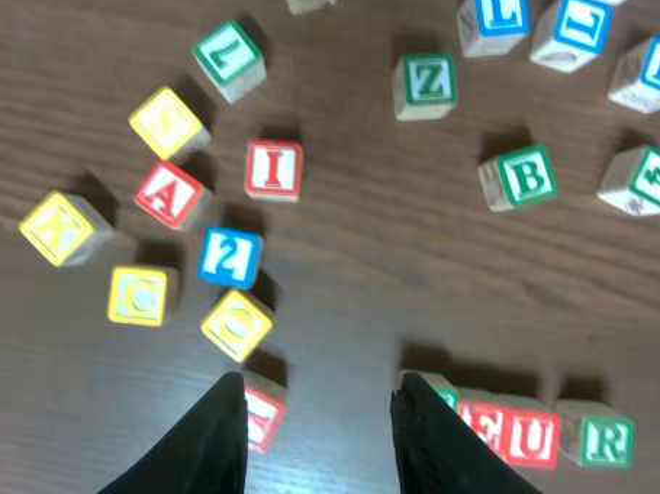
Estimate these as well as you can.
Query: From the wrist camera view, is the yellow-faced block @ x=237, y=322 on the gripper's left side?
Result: Yes
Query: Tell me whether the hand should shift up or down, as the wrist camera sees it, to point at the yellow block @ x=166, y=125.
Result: Up
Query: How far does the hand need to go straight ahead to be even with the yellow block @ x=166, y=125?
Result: 191 millimetres
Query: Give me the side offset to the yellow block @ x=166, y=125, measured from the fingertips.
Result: Left by 84 millimetres
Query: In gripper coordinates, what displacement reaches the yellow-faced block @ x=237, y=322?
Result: Left by 44 millimetres / down by 87 millimetres / forward by 142 millimetres
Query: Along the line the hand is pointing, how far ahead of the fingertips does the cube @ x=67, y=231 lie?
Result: 162 millimetres
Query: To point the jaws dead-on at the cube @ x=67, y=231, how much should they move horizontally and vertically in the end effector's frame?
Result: Left by 137 millimetres / down by 40 millimetres
